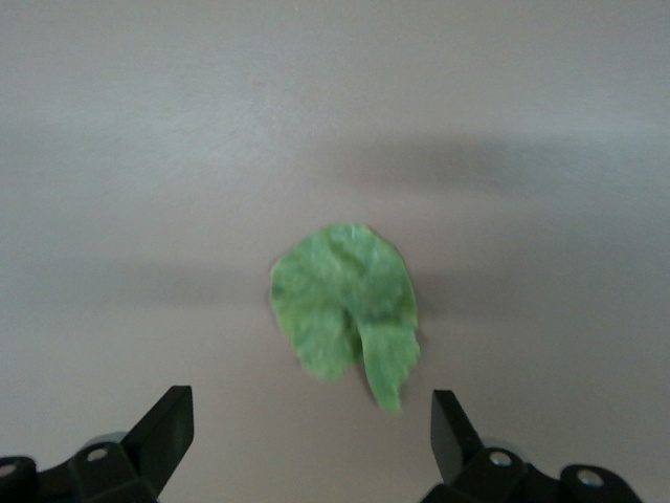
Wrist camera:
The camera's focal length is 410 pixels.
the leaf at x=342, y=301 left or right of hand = right
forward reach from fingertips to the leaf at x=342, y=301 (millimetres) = 133
